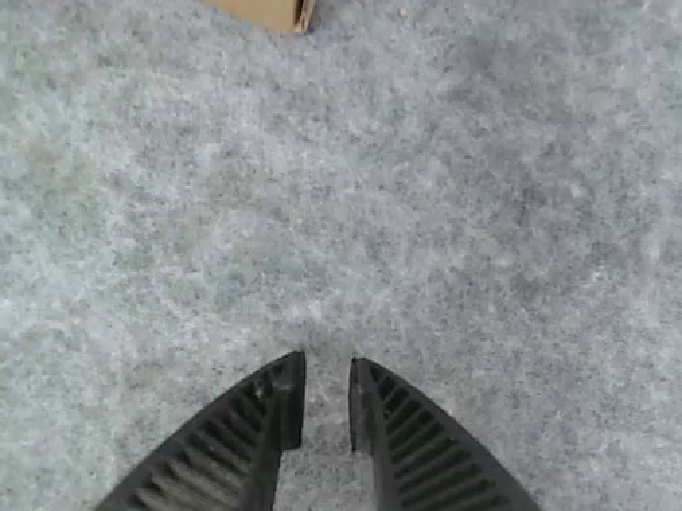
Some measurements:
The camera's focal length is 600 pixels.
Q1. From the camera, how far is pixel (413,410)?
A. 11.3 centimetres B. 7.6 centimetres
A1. A.

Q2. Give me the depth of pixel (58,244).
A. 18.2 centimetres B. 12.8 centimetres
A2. B.

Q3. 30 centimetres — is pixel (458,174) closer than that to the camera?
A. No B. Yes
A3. B.

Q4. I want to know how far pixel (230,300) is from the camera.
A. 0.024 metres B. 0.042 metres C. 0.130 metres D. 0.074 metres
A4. C.

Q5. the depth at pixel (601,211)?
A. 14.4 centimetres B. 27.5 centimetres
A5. A.

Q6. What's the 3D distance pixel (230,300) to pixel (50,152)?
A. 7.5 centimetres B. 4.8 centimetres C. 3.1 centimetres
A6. B.

